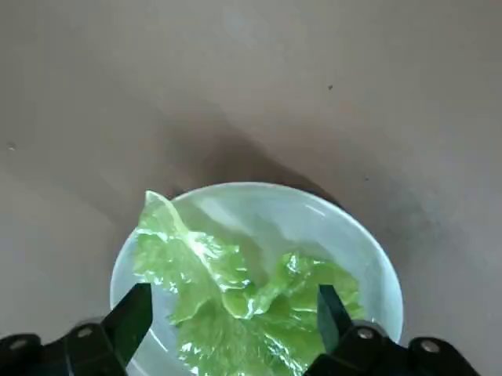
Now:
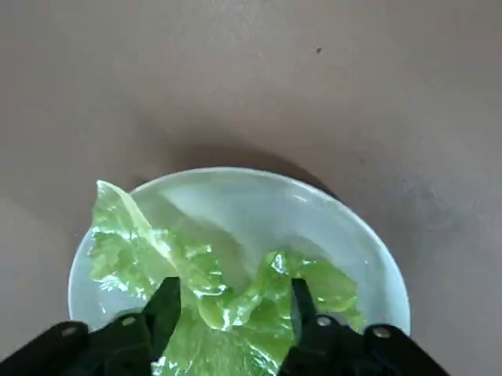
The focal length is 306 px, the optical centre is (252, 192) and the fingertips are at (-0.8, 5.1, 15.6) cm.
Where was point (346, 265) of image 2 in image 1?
[349, 265]
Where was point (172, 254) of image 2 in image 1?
[205, 253]
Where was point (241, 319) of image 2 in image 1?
[262, 309]
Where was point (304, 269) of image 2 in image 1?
[314, 269]
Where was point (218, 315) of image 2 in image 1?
[242, 305]
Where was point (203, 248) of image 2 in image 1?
[232, 248]
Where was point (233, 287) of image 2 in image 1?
[254, 282]
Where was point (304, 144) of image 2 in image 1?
[316, 163]
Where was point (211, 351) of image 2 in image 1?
[231, 339]
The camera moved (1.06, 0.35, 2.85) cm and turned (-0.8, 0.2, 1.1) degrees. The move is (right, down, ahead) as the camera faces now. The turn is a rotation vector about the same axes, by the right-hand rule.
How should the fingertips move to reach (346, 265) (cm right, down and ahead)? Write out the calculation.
In image 1: (349, 265)
Lens distortion: small
Corrected for the turn = (349, 265) rotated by (0.8, -0.2, -1.1) degrees = (349, 259)
Parallax in y = 259 - 265 = -6 px, too small to triangulate
Depth ≈ 15.4 cm
Right of the camera = (x - centre x) × depth / focal length = (346 - 252) × 15.4 / 306 = 4.7 cm
Down from the camera = (y - centre y) × depth / focal length = (265 - 192) × 15.4 / 306 = 3.7 cm
Offset = (right, down, depth) - fingertips = (4.7, 3.7, 15.4) - (-0.8, 5.1, 15.6) = (5.5, -1.4, -0.2) cm
If I closed now, would that point be between the fingertips? no
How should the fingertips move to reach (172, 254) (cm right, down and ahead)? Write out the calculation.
In image 1: (205, 253)
Lens distortion: small
Corrected for the turn = (205, 253) rotated by (0.8, -0.2, -1.1) degrees = (205, 249)
Parallax in x = 205 - 172 = 33 px
Pixels from centre = 205 - 252 = -47 px
Depth = (focal length × move right - pixels from centre × move ahead) / parallax = (306 × 1.06 - (-47) × 2.85) / 33 = (324.36 - (-133.95)) / 33 = 458.31 / 33 = 13.9 cm
Right of the camera = (x - centre x) × depth / focal length = (172 - 252) × 13.9 / 306 = -3.6 cm
Down from the camera = (y - centre y) × depth / focal length = (254 - 192) × 13.9 / 306 = 2.8 cm
Offset = (right, down, depth) - fingertips = (-3.6, 2.8, 13.9) - (-0.8, 5.1, 15.6) = (-2.8, -2.3, -1.7) cm
If I closed now, would that point be between the fingertips? no
